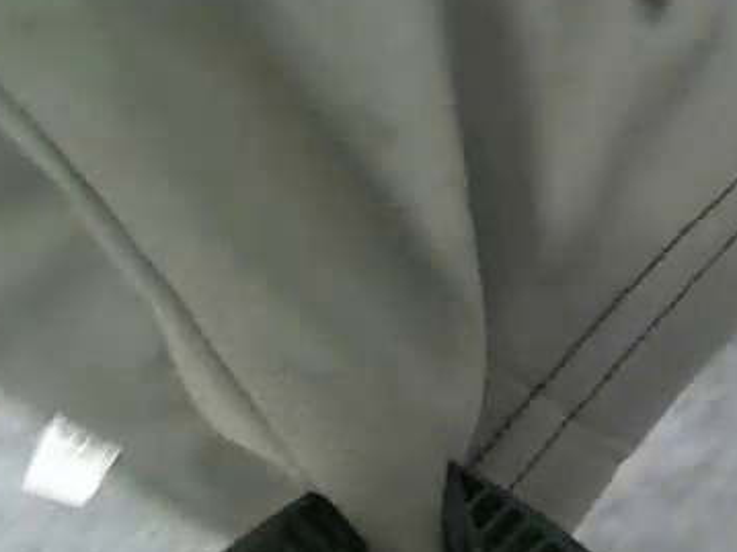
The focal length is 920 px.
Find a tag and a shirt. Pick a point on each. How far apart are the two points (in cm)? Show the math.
Tag: pixel (68, 460), depth ≈ 21.5 cm
Shirt: pixel (321, 150), depth ≈ 15.2 cm
Difference across the image ≈ 9.1 cm
Depth difference = 21.5 - 15.2 = 6.3 cm
Straight-line distance = √(difference across the image² + depth difference²) = √(9.1² + 6.3²) = 11.1 cm
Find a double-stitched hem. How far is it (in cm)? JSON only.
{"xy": [682, 284], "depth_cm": 18.8}
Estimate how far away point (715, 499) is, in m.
0.224
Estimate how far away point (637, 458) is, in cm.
21.9
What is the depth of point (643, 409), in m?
0.199
